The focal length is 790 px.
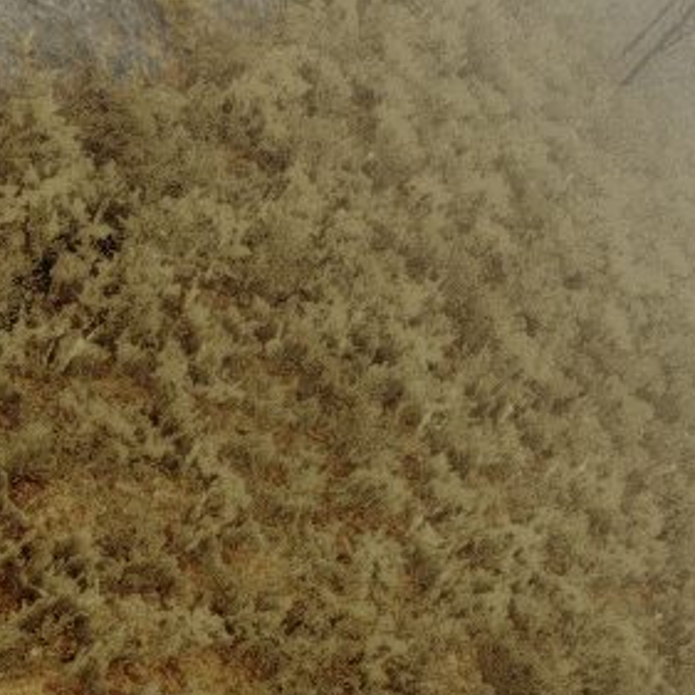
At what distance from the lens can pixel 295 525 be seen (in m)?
5.22

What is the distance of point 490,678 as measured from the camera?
5297mm

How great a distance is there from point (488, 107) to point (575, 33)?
15.9ft

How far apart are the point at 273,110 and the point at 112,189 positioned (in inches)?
72.8

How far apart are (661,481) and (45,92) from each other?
614cm

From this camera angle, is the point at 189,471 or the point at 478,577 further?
the point at 478,577

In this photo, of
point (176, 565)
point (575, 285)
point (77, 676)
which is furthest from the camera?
point (575, 285)

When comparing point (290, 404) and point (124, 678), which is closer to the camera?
point (124, 678)

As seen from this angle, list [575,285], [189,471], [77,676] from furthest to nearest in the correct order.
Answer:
[575,285]
[189,471]
[77,676]

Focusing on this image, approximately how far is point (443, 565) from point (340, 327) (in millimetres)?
1992

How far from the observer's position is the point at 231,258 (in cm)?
638

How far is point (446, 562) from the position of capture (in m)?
5.86

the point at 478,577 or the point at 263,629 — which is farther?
the point at 478,577

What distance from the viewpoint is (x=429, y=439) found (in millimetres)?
6211

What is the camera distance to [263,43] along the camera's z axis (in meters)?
8.15

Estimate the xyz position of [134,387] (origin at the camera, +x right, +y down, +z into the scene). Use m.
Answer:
(-1.32, 0.30, 5.51)

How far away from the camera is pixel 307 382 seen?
6.03 m

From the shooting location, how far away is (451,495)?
233 inches

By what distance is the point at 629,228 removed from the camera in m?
11.1

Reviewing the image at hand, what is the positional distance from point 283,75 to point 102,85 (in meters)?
1.67

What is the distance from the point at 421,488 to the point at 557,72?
907 centimetres

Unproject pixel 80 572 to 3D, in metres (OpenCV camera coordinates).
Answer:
(-1.38, 1.22, 4.44)

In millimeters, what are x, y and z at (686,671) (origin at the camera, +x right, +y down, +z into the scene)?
(2929, 2820, 6182)
